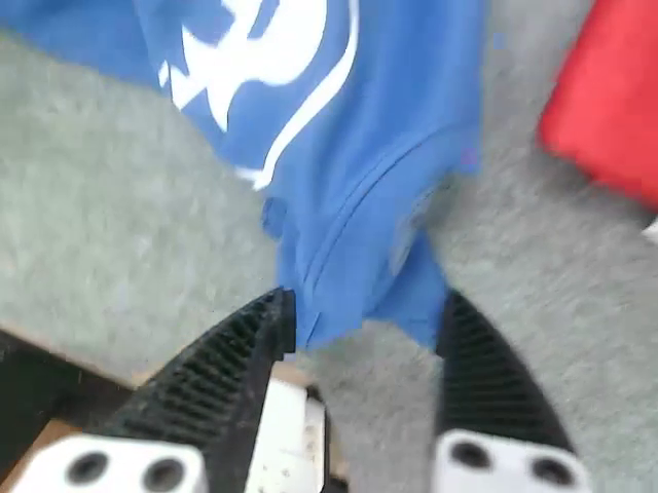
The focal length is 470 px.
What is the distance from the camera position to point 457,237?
0.752 feet

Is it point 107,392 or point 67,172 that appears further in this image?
point 107,392

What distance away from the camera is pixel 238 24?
0.194 m

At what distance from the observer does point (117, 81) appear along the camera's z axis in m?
0.205

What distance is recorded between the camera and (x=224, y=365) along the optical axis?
0.327ft

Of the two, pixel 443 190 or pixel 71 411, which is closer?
pixel 443 190

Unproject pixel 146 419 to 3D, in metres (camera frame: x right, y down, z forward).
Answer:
(-0.032, 0.032, 0.084)

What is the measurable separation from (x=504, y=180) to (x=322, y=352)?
127 millimetres

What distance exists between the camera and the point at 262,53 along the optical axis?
0.194 metres

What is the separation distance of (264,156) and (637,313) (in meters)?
0.207

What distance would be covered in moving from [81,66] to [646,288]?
288 mm

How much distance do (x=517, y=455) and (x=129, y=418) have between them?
67 millimetres

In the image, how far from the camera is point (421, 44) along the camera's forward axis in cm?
17.3

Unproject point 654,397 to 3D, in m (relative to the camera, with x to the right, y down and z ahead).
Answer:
(0.186, 0.088, 0.261)

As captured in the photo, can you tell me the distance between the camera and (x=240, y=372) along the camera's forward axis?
99mm

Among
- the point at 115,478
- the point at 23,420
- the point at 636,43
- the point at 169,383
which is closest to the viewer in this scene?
the point at 115,478

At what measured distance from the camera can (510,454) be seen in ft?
0.250

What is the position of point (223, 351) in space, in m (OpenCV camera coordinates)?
(-0.022, 0.025, 0.105)

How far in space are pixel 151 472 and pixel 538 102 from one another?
20.5cm

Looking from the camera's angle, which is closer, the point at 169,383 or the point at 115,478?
the point at 115,478

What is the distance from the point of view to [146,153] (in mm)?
215

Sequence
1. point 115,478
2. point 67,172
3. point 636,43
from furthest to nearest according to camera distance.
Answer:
point 67,172 > point 636,43 > point 115,478

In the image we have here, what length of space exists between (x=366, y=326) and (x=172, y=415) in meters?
0.169
